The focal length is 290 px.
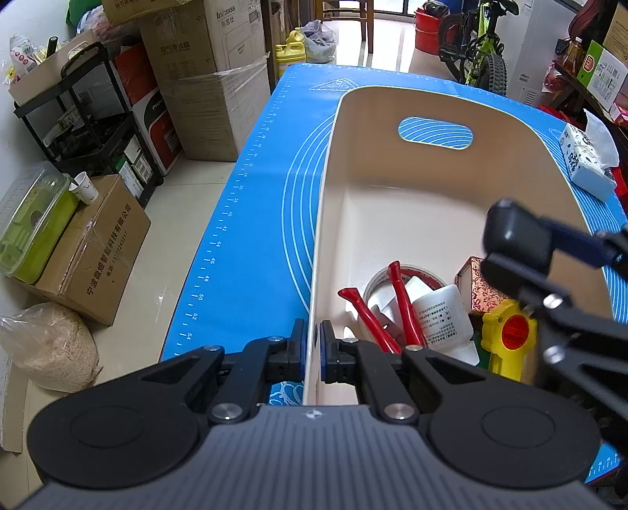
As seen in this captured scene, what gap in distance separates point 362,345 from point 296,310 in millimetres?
157

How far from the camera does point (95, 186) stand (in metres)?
0.68

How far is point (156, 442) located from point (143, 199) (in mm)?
1076

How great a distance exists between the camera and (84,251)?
1.928 ft

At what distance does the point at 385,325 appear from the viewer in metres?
0.21

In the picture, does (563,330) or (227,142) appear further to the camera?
(227,142)

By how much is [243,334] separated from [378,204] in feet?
0.63

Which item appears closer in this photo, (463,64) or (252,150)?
(252,150)

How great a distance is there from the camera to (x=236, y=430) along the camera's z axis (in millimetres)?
51

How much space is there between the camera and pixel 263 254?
28.2 centimetres

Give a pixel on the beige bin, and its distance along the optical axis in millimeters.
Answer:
[393,220], 298 millimeters

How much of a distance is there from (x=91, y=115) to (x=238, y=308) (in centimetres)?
100.6

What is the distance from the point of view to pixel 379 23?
81.88 inches

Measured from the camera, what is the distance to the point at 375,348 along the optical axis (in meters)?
0.10

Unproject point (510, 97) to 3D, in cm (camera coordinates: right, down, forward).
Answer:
(102.5, -83.4, 112.5)

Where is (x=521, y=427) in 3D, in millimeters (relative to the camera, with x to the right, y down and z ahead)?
(45, 38, 44)

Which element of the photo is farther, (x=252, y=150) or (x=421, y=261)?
(x=252, y=150)

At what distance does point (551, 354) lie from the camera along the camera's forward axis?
0.254 feet
